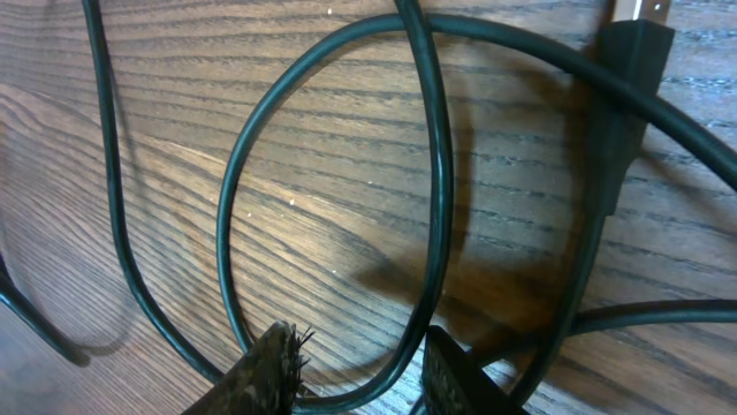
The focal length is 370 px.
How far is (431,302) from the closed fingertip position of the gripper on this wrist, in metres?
0.021

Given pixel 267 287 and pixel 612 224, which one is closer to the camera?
pixel 612 224

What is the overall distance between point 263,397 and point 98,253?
0.160m

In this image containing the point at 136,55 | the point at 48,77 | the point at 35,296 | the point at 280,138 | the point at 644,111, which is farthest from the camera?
the point at 35,296

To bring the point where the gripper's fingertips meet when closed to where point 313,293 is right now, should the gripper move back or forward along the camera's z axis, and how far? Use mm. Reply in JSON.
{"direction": "forward", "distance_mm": 29}

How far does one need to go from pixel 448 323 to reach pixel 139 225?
0.136m

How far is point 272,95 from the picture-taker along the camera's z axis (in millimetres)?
119

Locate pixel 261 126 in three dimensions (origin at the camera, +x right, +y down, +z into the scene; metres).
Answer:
(-0.034, -0.027, 0.125)

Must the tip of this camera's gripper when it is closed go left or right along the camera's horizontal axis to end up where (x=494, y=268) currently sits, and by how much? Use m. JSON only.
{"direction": "right", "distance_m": 0.034}

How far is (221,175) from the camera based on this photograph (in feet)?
0.445

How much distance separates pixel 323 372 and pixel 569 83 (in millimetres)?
112

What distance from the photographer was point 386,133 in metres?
0.105

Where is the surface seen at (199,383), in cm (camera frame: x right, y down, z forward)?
(-6.9, 7.5, 15.6)

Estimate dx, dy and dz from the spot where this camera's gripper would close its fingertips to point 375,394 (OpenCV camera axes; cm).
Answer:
(0.4, 2.3, 2.0)

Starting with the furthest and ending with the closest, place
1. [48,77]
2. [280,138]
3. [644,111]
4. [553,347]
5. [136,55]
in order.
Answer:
1. [48,77]
2. [136,55]
3. [280,138]
4. [553,347]
5. [644,111]

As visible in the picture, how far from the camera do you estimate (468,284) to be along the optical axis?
0.100 metres

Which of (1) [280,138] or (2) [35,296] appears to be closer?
(1) [280,138]

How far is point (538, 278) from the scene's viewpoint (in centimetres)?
9.2

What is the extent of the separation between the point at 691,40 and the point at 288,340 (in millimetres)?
104

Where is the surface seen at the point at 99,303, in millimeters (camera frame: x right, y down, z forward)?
(-131, 48, 183)

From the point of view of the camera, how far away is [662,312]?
0.265 ft

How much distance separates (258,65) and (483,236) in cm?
8.9

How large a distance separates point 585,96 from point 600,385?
68 mm

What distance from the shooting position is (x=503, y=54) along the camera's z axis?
3.52 inches

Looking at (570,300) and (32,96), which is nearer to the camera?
(570,300)

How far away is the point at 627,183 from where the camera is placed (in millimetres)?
82

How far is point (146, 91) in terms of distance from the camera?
0.149 meters
